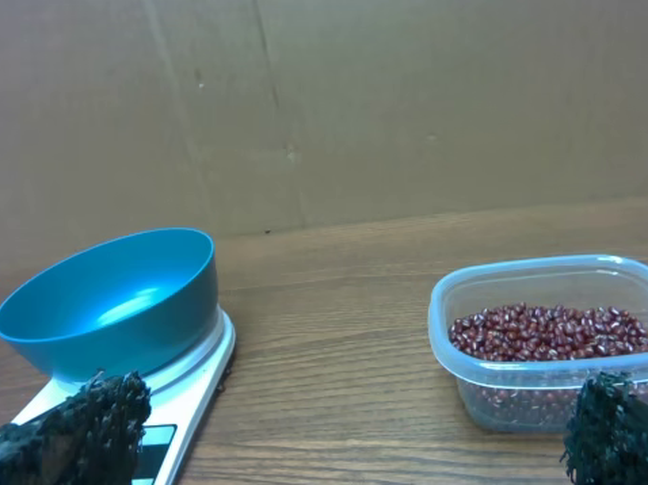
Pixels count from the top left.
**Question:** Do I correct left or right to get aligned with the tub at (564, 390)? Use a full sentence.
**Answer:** To line up with the tub at (564, 390), the gripper must shift right.

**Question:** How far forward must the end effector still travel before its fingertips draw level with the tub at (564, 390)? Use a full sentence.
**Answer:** The approach depth from the fingertips to the tub at (564, 390) is about 11 cm.

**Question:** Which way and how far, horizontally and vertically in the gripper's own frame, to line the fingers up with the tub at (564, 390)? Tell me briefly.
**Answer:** You'd move 11 cm to the right and 10 cm down.

